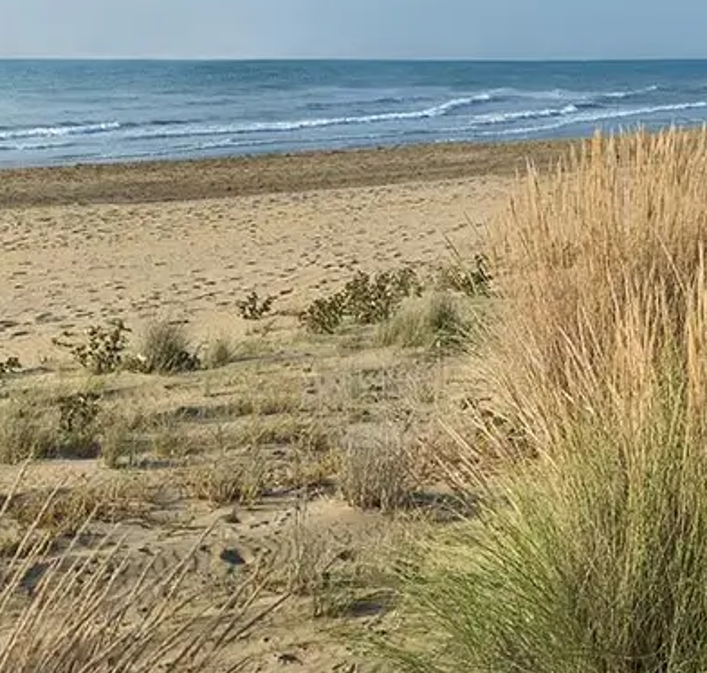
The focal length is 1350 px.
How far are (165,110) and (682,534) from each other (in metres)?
56.5

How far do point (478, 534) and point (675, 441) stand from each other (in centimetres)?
79

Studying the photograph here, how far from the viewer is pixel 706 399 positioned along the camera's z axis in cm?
340

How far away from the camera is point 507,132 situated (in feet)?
147

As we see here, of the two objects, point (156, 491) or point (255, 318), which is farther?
point (255, 318)

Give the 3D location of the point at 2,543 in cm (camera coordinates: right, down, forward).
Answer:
(-131, 77, 523)

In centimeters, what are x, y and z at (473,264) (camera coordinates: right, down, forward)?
(109, -66, 1231)

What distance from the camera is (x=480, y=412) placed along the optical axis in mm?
5626

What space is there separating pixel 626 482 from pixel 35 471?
369cm

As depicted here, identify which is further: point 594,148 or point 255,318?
point 255,318

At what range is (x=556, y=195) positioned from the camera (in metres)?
6.27

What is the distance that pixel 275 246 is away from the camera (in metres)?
17.0

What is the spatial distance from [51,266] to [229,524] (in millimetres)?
10843

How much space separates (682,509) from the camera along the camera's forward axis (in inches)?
132

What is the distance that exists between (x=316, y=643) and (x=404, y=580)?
0.42 m

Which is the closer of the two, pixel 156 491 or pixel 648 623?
pixel 648 623

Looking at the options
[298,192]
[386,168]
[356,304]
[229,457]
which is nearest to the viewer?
[229,457]

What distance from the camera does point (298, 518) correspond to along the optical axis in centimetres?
558

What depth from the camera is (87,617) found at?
94.5 inches

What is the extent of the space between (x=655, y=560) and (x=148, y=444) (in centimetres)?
403

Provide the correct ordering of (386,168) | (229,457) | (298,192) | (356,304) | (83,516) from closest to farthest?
(83,516) < (229,457) < (356,304) < (298,192) < (386,168)

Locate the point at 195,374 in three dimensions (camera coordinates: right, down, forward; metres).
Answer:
(-1.03, 0.24, 8.99)

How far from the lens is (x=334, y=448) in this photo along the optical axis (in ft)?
21.7
